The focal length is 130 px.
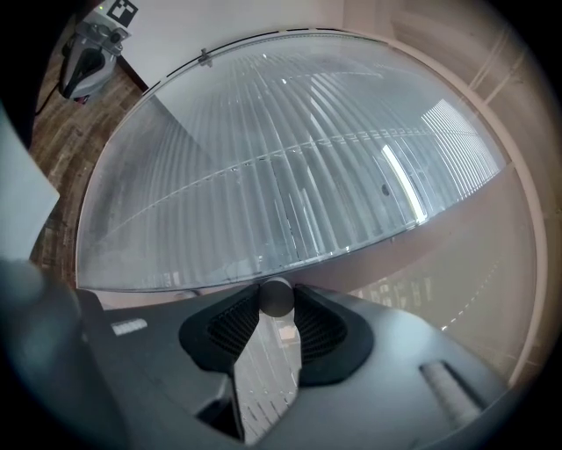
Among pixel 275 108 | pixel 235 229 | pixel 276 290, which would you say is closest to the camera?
pixel 276 290

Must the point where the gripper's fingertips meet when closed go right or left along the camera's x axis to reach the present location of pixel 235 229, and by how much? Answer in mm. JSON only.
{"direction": "left", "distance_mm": 45}

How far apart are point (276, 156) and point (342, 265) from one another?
0.518 ft

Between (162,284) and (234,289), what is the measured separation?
15.9cm

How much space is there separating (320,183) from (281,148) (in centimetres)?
7.6

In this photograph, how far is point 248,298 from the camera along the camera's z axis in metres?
0.087

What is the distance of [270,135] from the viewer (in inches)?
7.46

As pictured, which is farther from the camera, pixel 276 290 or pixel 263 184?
pixel 263 184

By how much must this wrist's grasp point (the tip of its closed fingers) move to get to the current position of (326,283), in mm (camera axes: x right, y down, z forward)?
(50, 5, 3)

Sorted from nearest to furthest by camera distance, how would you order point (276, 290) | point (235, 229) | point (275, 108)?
point (276, 290)
point (235, 229)
point (275, 108)

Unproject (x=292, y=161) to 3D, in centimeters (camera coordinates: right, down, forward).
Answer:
(2.0, -7.9, 17.2)

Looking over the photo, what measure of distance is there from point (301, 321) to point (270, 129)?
9.91 inches

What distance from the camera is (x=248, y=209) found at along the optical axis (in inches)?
6.39

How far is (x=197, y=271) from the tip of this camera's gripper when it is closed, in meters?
0.108

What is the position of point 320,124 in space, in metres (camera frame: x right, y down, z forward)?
(0.067, -0.153, 0.183)

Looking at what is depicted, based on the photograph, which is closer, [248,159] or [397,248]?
[397,248]

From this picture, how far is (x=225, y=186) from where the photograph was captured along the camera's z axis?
17.5cm

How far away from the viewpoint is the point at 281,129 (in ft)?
0.622

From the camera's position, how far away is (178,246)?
0.530ft

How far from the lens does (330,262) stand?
113 mm

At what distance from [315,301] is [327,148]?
0.603 feet

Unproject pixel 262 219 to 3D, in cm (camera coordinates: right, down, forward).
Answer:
(-2.0, 0.0, 15.7)

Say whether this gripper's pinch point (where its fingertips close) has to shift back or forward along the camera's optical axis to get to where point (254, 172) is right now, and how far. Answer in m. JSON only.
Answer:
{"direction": "forward", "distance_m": 0.068}

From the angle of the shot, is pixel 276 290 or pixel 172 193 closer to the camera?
pixel 276 290

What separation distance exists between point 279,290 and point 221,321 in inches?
2.07

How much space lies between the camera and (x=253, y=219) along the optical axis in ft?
0.520

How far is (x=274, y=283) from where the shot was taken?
0.102 metres
